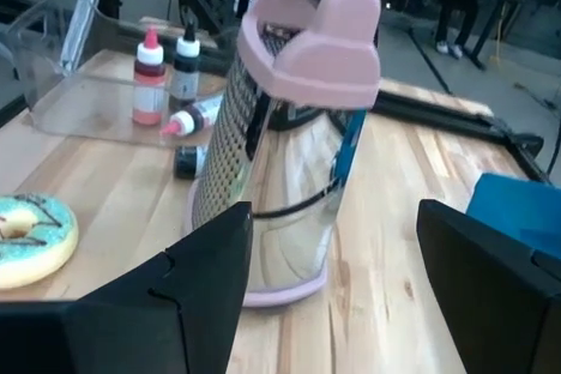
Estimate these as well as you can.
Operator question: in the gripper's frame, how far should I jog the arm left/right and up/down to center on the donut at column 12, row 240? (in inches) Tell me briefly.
It's 9.0 inches left and 4.0 inches down.
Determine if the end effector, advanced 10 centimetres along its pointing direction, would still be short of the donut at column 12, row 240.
yes
